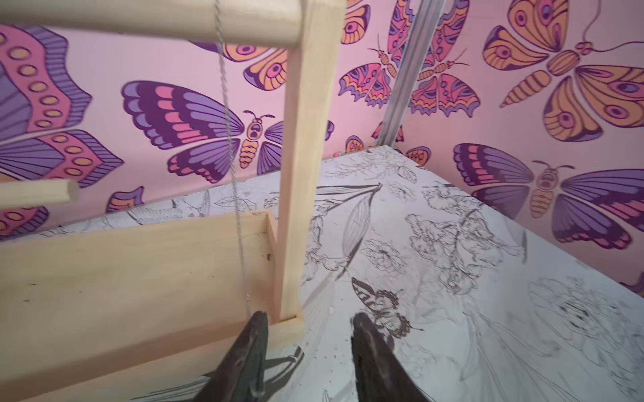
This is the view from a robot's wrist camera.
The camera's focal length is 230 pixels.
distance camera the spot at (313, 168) 11.8 cm.
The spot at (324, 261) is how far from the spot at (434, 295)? 14.4 cm.
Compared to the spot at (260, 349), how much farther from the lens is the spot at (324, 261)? 21.8 cm.
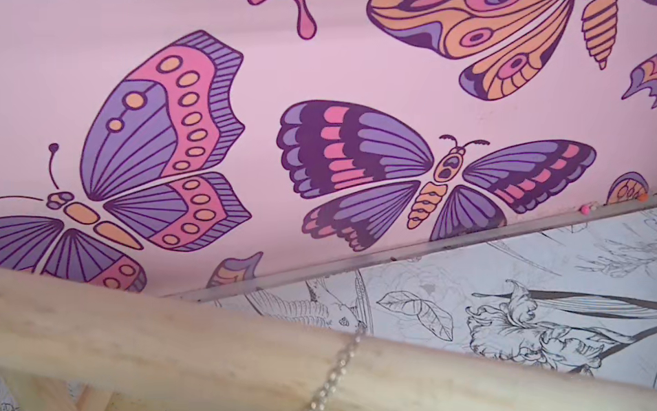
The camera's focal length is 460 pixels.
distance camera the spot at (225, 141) 35.0 cm.
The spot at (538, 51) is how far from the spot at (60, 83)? 39.1 cm.
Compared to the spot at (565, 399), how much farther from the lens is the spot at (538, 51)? 34.0 cm.
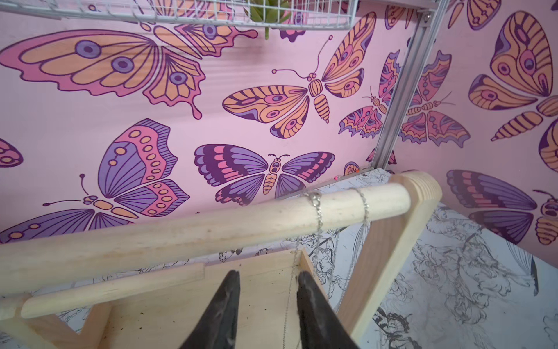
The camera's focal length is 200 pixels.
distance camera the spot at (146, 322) 26.6 cm.
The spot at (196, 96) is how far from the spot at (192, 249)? 29.7 cm.
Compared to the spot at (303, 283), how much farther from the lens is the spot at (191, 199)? 31.8 cm.
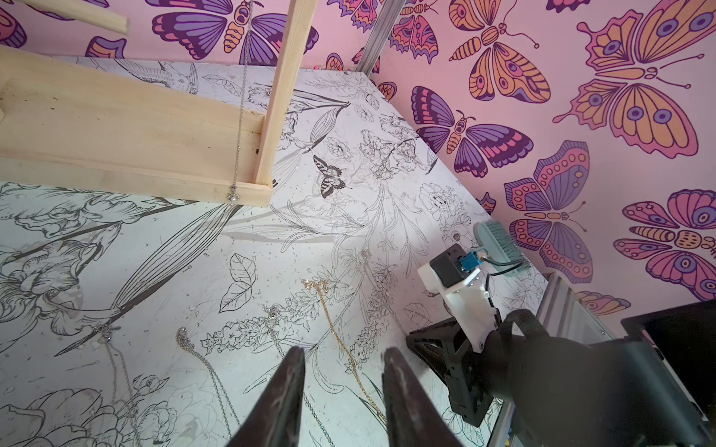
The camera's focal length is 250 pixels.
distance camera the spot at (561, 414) 14.3 cm.
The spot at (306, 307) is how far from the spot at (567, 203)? 57.6 cm.
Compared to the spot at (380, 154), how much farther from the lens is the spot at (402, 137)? 8.4 cm.
